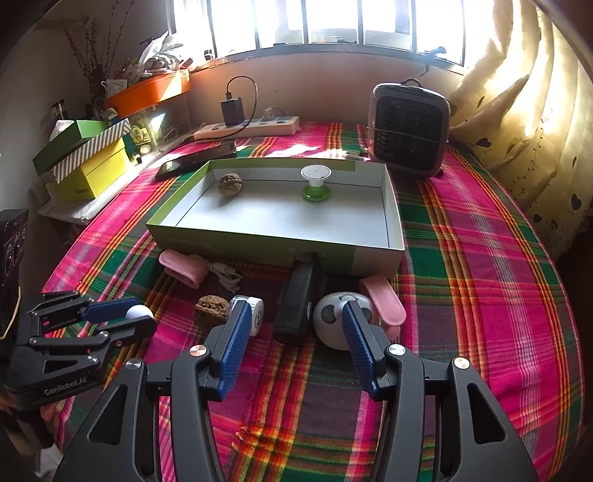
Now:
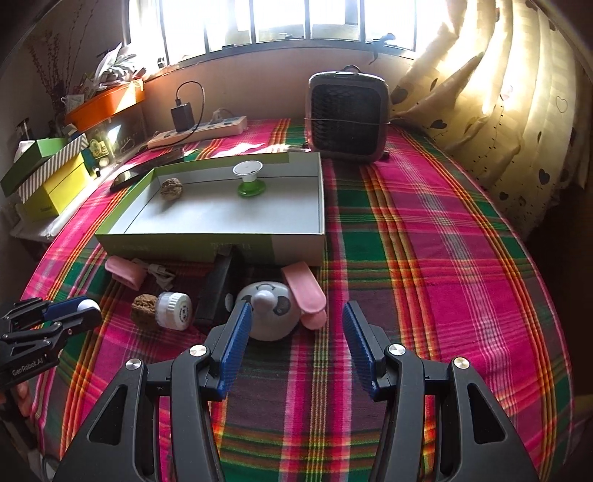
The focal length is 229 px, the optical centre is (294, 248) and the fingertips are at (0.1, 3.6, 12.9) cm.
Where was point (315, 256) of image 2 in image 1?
[390, 270]
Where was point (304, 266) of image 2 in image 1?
[384, 279]
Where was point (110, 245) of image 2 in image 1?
[165, 238]
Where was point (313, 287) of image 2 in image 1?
[393, 301]
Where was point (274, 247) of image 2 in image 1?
[355, 258]
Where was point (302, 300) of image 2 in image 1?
[385, 313]
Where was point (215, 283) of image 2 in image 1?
[296, 290]
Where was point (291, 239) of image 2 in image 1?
[374, 252]
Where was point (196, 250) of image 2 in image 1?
[267, 252]
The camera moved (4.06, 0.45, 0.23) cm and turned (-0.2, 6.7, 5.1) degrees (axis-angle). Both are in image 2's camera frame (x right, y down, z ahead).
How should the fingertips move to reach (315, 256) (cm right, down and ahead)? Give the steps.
Same point in image 1: (390, 270)
Lens distortion: too large to triangulate
Depth ≈ 17.3 cm
Right of the camera = (x − centre x) × depth ÷ focal length = (315 − 294) × 17.3 ÷ 229 = 1.6 cm
Down from the camera = (y − centre y) × depth ÷ focal length = (256 − 248) × 17.3 ÷ 229 = 0.6 cm
Offset = (right, down, depth) − fingertips = (1.6, 0.6, 17.3) − (0.1, 3.6, 12.9) = (1.5, -3.0, 4.4) cm
Between the fingers? no
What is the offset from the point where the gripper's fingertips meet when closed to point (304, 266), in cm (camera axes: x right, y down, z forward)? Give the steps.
Same point in image 1: (384, 279)
Lens distortion: too large to triangulate
Depth ≈ 16.0 cm
Right of the camera = (x − centre x) × depth ÷ focal length = (304 − 294) × 16.0 ÷ 229 = 0.7 cm
Down from the camera = (y − centre y) × depth ÷ focal length = (266 − 248) × 16.0 ÷ 229 = 1.3 cm
Offset = (right, down, depth) − fingertips = (0.7, 1.3, 16.0) − (0.1, 3.6, 12.9) = (0.6, -2.3, 3.1) cm
Between the fingers? no
